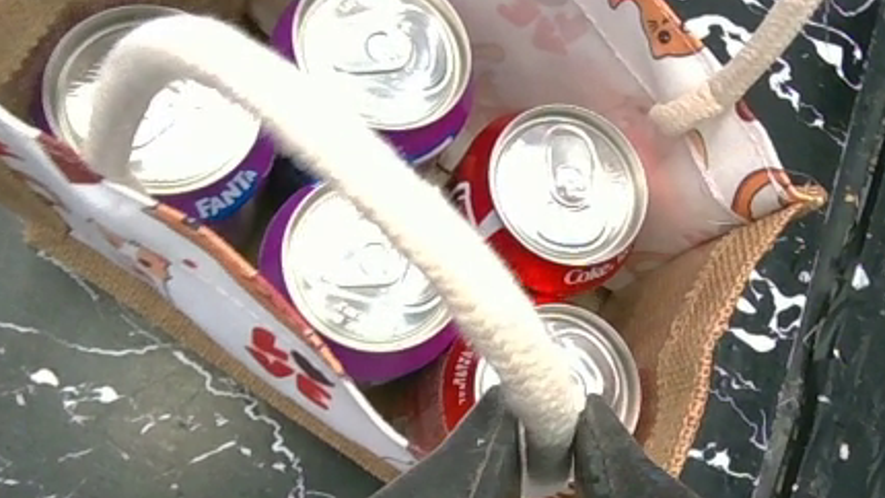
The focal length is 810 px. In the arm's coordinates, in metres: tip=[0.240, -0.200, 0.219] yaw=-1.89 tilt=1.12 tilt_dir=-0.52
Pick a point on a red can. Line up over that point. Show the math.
Red can: pixel (550, 180)
Where the gripper would land: (375, 448)
Gap right in the picture ≈ 0.034 m
Gap up in the picture ≈ 0.080 m
Picture right, in the arm's axes = (cos(yaw), sin(yaw)) = (cos(-1.89), sin(-1.89)) = (-0.314, -0.949)
Picture up, in the arm's axes = (-sin(yaw), cos(yaw)) = (0.949, -0.314)
Move = gap right × picture right + gap up × picture up = 0.034 × (-0.314, -0.949) + 0.080 × (0.949, -0.314) = (0.065, -0.057) m
Goal = tip + move = (0.240, -0.200) + (0.065, -0.057) = (0.305, -0.257) m
Distance to move = √(0.065² + (-0.057)²) = 0.086 m
Lined up already (within 0.02 m)? 0.086 ≥ 0.02, so no
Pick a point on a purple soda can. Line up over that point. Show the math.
Purple soda can: pixel (357, 291)
Where the gripper would land: (375, 448)
Gap right in the picture ≈ -0.025 m
Gap up in the picture ≈ 0.039 m
Picture right, in the arm's axes = (cos(yaw), sin(yaw)) = (cos(-1.89), sin(-1.89)) = (-0.314, -0.949)
Picture up, in the arm's axes = (-sin(yaw), cos(yaw)) = (0.949, -0.314)
Move = gap right × picture right + gap up × picture up = -0.025 × (-0.314, -0.949) + 0.039 × (0.949, -0.314) = (0.045, 0.011) m
Goal = tip + move = (0.240, -0.200) + (0.045, 0.011) = (0.285, -0.189) m
Distance to move = √(0.045² + 0.011²) = 0.046 m
Lined up already (within 0.02 m)? 0.046 ≥ 0.02, so no
